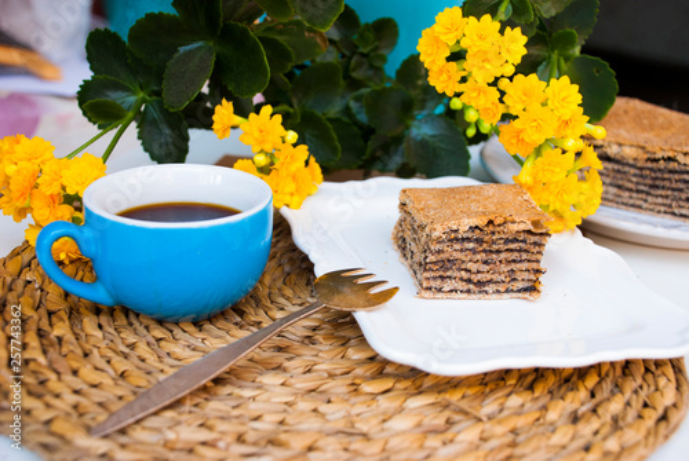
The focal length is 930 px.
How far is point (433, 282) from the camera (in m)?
0.452
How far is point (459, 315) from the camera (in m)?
0.436
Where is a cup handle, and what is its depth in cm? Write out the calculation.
Location: (58, 274)
Edges: (47, 224), (104, 304)
Size in the image = sqrt((104 - 47)^2 + (304 - 224)^2) = 98 px
True size ≈ 4.4 cm
Depth = focal length * true size / size in the image = 930 * 4.4 / 98 = 41.8 cm
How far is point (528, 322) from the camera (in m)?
0.433
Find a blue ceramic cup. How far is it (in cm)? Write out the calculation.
Location: (168, 249)
Edges: (39, 258), (270, 230)
Size in the image = sqrt((270 - 39)^2 + (258 - 230)^2) = 233 px
True size ≈ 10.4 cm
Depth = focal length * true size / size in the image = 930 * 10.4 / 233 = 41.5 cm
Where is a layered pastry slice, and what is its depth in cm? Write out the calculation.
Location: (471, 241)
Edges: (393, 230), (543, 251)
Size in the image = sqrt((543 - 393)^2 + (251 - 230)^2) = 151 px
True size ≈ 7.6 cm
Depth = focal length * true size / size in the image = 930 * 7.6 / 151 = 46.8 cm
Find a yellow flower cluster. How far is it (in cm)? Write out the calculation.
Location: (522, 106)
Edges: (437, 15), (597, 208)
Size in the image = sqrt((597 - 437)^2 + (208 - 15)^2) = 251 px
True size ≈ 13.3 cm
Depth = focal length * true size / size in the image = 930 * 13.3 / 251 = 49.3 cm
